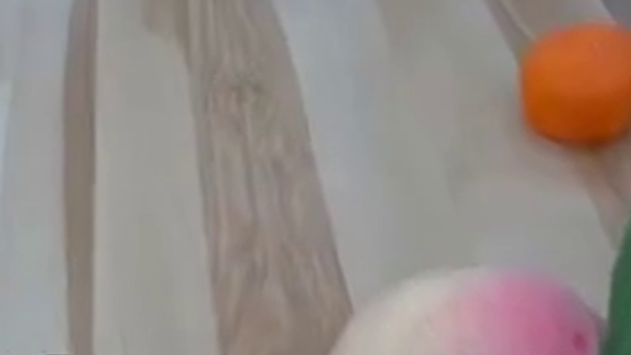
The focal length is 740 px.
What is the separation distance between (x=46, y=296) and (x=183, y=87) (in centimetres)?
11.7

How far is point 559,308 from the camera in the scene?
0.173m

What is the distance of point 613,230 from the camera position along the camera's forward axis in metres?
0.262

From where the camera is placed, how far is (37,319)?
0.254 metres

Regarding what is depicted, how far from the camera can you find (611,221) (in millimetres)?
264

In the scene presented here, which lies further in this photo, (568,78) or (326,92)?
(326,92)

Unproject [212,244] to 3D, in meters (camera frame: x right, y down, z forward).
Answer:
(-0.039, 0.025, 0.271)

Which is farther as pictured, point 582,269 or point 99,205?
point 99,205

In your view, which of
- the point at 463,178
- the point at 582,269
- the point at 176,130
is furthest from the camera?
the point at 176,130

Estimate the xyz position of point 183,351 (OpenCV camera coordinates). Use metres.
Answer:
(-0.045, 0.058, 0.241)

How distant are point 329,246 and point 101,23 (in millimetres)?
185

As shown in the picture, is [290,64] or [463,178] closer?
[463,178]

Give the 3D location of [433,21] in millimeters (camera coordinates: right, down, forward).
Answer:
(49, -67, 345)

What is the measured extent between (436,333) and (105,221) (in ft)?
0.527

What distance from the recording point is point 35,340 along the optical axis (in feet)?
0.812

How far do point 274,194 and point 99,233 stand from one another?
0.228 ft

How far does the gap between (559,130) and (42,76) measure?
0.751ft

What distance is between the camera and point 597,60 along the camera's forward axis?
0.897ft

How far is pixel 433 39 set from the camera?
13.25 inches

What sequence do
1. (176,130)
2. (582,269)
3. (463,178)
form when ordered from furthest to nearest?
(176,130) → (463,178) → (582,269)

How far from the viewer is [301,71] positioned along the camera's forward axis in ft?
1.085

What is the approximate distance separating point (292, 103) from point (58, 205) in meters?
0.106

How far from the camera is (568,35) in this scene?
0.928 ft
